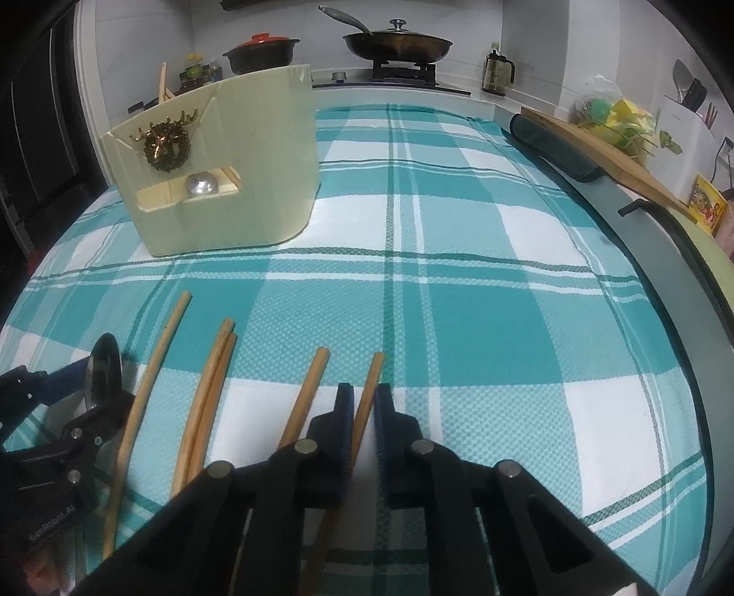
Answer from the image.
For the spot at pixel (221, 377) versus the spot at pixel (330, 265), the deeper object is the spot at pixel (330, 265).
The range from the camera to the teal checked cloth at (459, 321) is 15.0cm.
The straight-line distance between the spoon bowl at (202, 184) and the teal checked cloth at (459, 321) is 18.4cm.
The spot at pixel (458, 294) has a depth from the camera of 16.3cm.
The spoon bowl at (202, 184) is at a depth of 15.1cm.
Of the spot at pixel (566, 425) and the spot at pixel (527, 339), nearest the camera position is the spot at pixel (566, 425).
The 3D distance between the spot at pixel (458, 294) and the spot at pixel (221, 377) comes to 14.1cm.
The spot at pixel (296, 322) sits 15.2cm from the camera.
